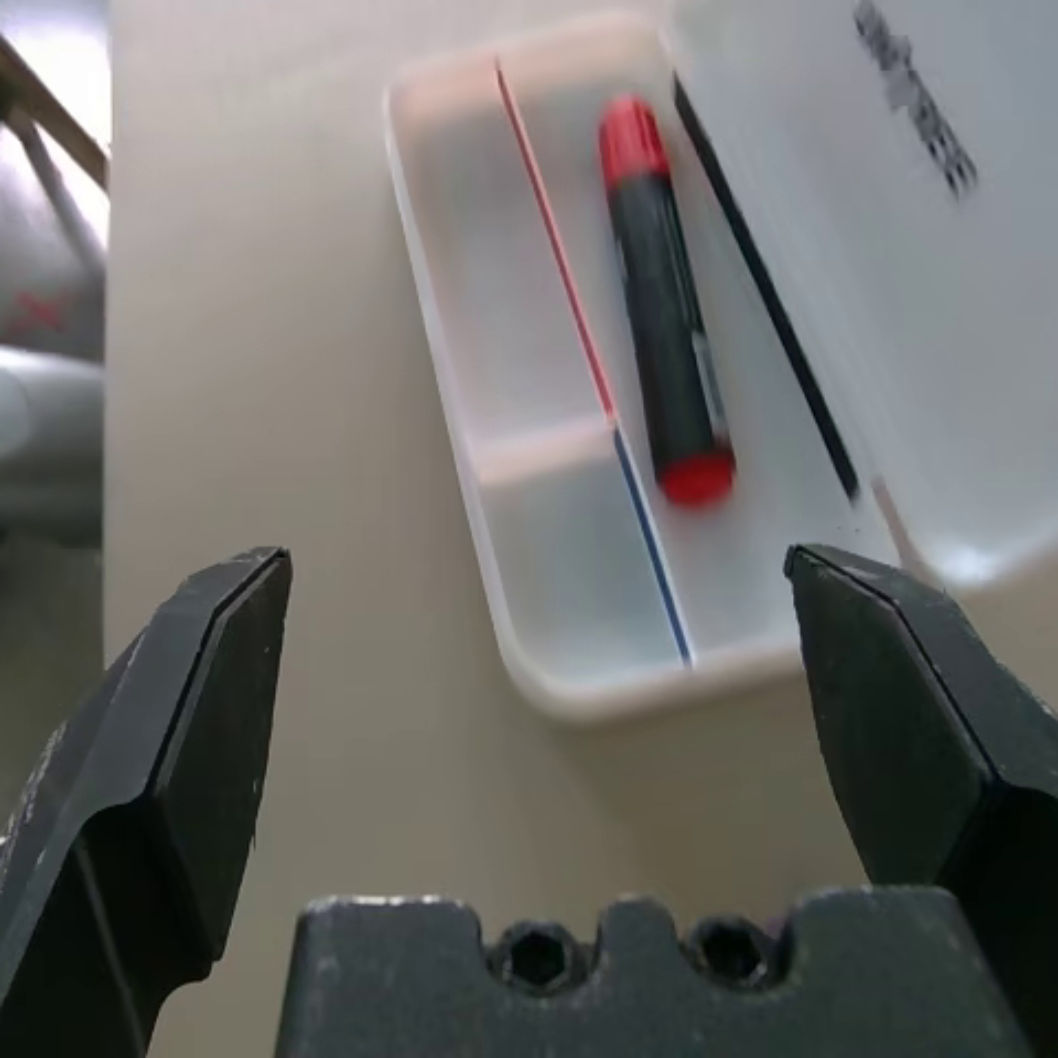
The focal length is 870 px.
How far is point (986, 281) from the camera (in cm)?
15.5
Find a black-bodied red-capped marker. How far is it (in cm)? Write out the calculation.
Pixel: (688, 430)
Edge pixels: (626, 308), (695, 296)
Apparent span = √((695 − 626)² + (308 − 296)²) = 70 px
True span ≈ 1.7 cm
Depth = focal length × true span / apparent span = 870 × 1.7 / 70 = 21.1 cm
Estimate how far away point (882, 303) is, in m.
0.186
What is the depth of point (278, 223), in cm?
26.6
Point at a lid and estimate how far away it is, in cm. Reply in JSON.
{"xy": [957, 177], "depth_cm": 15.8}
